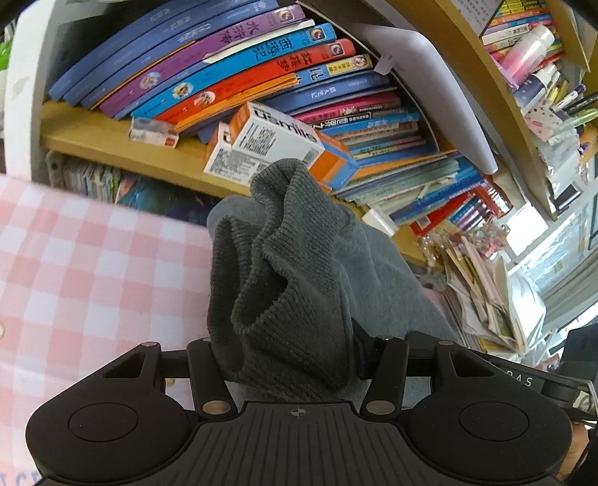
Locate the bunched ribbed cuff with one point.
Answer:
[276, 268]

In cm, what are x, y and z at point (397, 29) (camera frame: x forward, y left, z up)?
(17.5, -8.7, 20.5)

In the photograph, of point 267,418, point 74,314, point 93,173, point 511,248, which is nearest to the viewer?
point 267,418

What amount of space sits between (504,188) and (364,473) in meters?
0.62

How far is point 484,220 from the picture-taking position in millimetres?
538

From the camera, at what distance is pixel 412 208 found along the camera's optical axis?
18.75 inches

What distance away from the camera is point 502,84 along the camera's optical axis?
0.687 ft

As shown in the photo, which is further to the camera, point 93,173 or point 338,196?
point 338,196

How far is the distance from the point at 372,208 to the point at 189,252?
272mm

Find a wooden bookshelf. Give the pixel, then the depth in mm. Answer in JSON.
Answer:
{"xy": [123, 149], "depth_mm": 219}

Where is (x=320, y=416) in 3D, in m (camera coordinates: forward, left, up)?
(0.058, -0.005, -0.037)

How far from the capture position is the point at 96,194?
25.8cm

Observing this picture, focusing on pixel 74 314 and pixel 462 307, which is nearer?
pixel 74 314

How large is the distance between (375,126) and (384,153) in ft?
0.15

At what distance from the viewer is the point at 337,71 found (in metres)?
0.26

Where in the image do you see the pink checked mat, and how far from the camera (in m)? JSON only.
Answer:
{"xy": [93, 280], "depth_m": 0.175}

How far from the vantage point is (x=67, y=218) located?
0.18 metres

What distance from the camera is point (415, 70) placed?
0.21 metres

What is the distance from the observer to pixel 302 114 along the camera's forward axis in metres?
0.29

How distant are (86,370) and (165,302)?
88 millimetres
